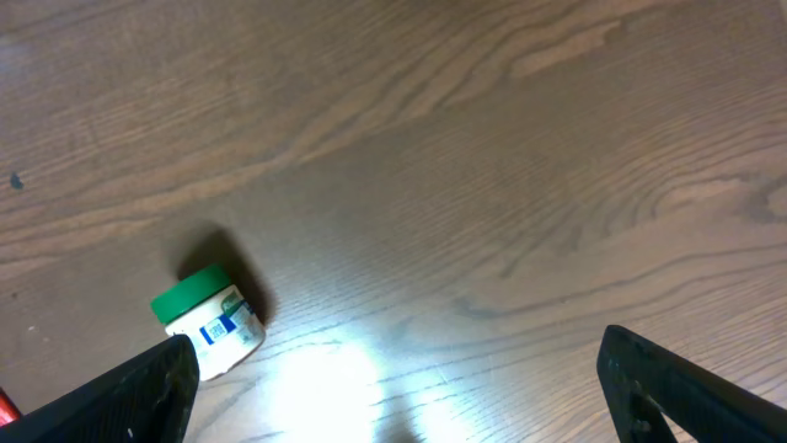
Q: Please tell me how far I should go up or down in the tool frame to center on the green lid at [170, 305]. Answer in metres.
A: 0.127 meters down
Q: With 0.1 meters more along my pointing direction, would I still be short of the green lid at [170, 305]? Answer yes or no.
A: yes
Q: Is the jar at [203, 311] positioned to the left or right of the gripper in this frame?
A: left
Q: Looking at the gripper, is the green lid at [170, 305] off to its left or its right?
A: left
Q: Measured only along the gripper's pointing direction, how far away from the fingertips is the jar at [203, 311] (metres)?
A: ~0.189 meters
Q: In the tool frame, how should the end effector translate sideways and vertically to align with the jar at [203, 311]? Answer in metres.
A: 0.152 meters left, 0.130 meters down
